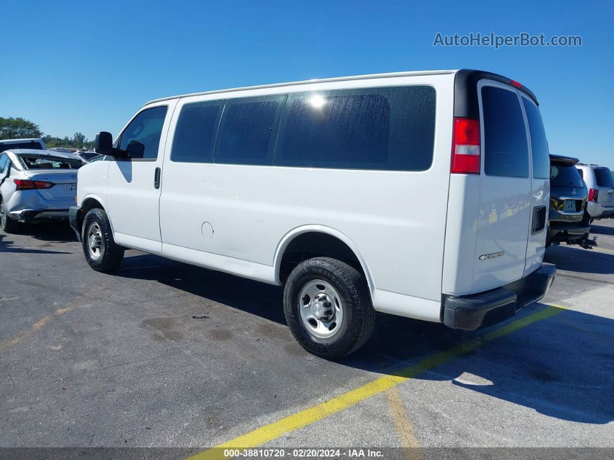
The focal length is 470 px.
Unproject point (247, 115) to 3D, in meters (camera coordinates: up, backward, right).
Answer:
(1.15, -4.67, -0.59)

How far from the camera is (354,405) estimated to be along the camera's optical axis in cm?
328

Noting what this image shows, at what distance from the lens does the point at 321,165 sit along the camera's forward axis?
3.96 m

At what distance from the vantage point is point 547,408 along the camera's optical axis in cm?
334

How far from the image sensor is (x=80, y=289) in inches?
231

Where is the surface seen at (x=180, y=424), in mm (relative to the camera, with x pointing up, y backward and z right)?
(-1245, -2988, -809)

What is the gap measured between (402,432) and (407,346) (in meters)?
1.49

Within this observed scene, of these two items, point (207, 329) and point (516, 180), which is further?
point (207, 329)

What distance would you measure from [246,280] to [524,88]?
167 inches

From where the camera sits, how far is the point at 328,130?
157 inches

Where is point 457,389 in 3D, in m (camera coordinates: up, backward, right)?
(-1.22, -3.58, 1.16)

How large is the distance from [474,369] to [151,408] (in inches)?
102

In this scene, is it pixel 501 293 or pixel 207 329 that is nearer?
pixel 501 293

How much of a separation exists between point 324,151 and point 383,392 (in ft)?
6.50

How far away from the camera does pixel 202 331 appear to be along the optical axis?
455 centimetres

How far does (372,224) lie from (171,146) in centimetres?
286

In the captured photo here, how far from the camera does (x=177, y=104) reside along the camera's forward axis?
5.50m

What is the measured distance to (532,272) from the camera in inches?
166

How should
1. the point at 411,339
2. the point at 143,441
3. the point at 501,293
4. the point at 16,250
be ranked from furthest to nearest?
the point at 16,250
the point at 411,339
the point at 501,293
the point at 143,441

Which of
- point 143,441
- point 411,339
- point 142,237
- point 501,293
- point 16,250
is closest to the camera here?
point 143,441

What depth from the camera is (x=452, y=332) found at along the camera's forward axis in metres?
4.81

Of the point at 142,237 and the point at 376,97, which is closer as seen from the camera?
the point at 376,97

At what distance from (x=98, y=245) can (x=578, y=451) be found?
6097 millimetres
